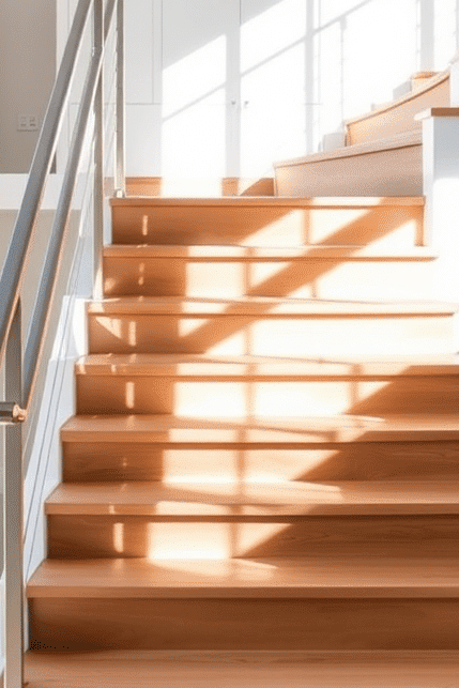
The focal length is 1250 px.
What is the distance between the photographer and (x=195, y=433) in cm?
337

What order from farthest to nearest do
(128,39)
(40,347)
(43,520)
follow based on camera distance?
1. (128,39)
2. (43,520)
3. (40,347)

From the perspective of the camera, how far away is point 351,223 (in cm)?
423

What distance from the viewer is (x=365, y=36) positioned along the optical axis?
21.0 ft

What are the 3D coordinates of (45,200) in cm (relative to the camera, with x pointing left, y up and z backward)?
(87, 67, -583)

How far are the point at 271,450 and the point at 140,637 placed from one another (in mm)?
640

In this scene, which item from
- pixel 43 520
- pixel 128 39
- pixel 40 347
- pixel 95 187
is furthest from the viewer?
pixel 128 39

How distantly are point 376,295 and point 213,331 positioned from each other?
1.99ft

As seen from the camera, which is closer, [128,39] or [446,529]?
[446,529]

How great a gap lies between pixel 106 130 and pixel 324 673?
2.91 metres

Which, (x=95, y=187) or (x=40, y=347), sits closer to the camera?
(x=40, y=347)

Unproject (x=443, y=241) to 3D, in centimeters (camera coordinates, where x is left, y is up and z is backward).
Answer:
(-71, 34, -415)

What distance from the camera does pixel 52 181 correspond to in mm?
5657

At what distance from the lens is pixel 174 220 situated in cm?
425

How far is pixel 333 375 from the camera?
356 cm

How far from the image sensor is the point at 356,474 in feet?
11.1

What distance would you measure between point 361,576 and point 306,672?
0.95 ft

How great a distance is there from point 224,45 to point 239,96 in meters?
0.27

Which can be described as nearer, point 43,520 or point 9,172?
point 43,520

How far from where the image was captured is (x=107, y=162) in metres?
5.66

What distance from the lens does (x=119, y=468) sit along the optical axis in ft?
11.1

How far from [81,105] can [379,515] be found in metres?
1.38

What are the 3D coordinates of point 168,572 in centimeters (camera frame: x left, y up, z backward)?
(14, -53, -304)
